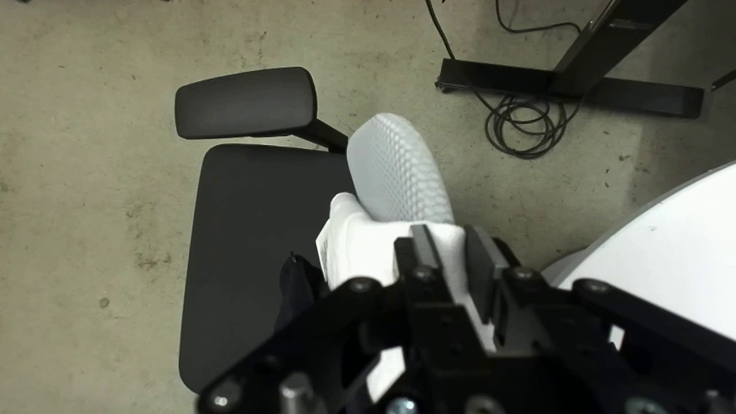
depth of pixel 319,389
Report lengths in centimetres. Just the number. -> 9.2
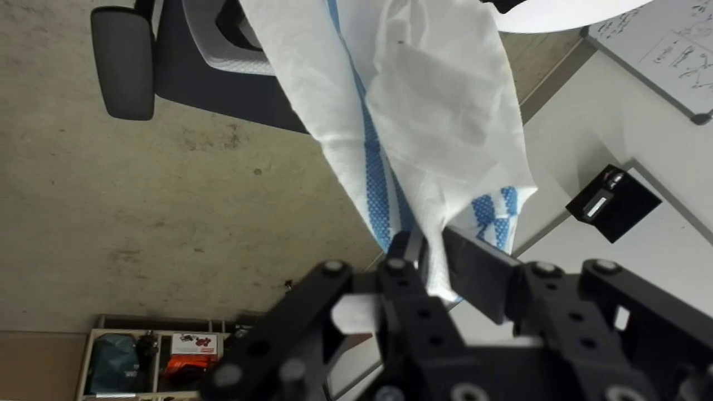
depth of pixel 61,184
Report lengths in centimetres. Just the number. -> 162.7
